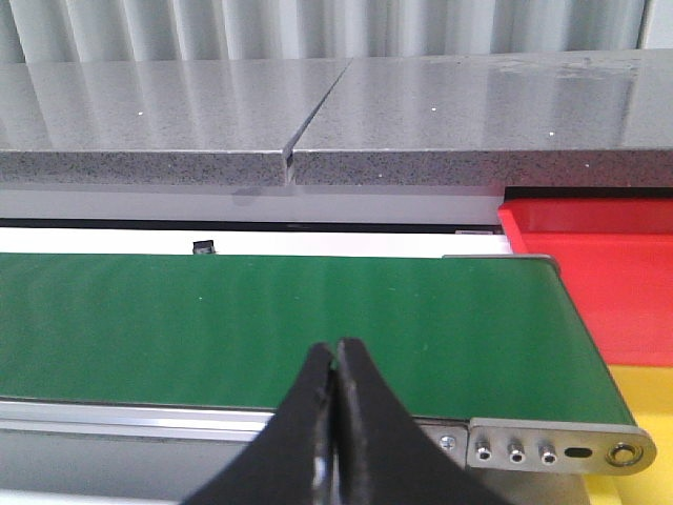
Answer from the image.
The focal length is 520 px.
<question>Determine which is closer to the fingertips between the red tray at column 615, row 264 and the yellow tray at column 644, row 392.</question>
<answer>yellow tray</answer>
